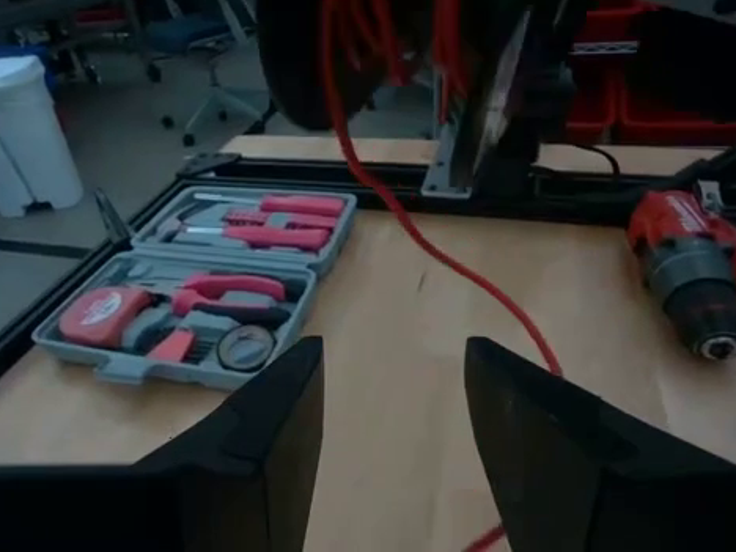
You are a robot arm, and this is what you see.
Operator: What's the sideways correction so the jaws line up with the drill? In inches, please. Tell me briefly.
Robot: 9.5 in right, roughly.
Operator: To center the gripper on the tool case seen at (150, 323), go left or right? Tell me briefly.
Robot: Left, no doubt.
Operator: Along the gripper's pointing direction, how far is the fingertip plane from the tool case seen at (150, 323)? In inches, please. Tell me briefly.
Robot: Approximately 10.6 in.
Operator: What's the distance from my viewpoint to the drill? In inches, please. Tell me briefly.
Robot: Roughly 13.7 in from the viewpoint.
